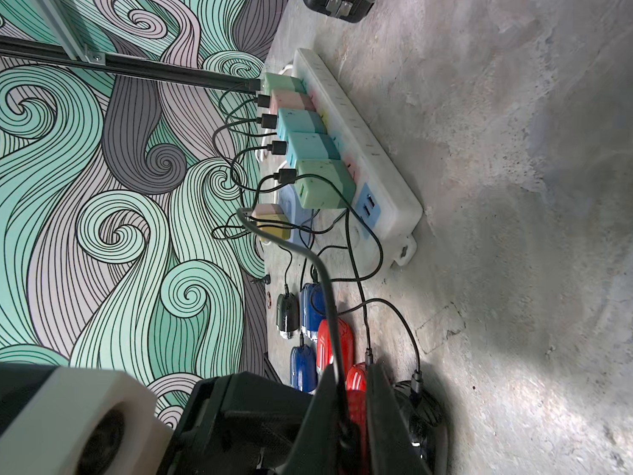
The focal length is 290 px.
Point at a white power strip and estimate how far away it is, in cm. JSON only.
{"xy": [384, 202], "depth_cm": 21.9}
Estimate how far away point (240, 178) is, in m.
0.79
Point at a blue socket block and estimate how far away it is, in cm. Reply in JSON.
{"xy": [296, 120], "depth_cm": 29.4}
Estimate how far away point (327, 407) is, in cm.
7.4
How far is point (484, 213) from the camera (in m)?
0.17
